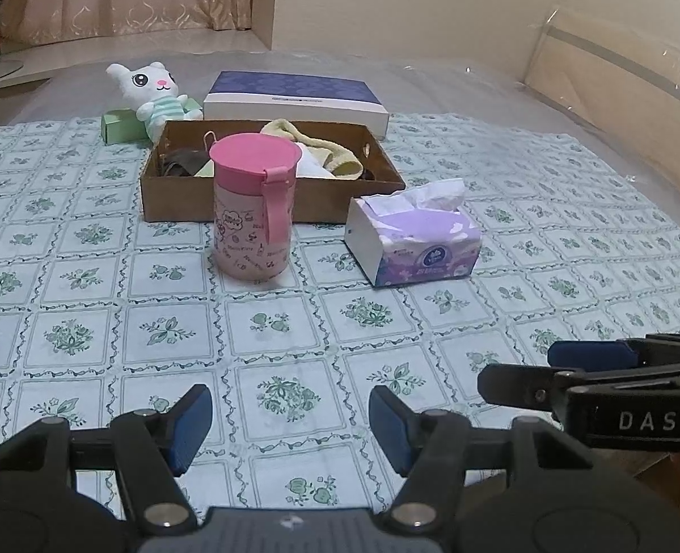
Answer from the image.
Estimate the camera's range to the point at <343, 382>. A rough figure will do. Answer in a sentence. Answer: From where the picture was taken, the point at <343, 382> is about 14 inches away.
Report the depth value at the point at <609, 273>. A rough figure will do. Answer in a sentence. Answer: Looking through the camera, the point at <609, 273> is about 23 inches away.
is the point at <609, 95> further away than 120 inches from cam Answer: Nope
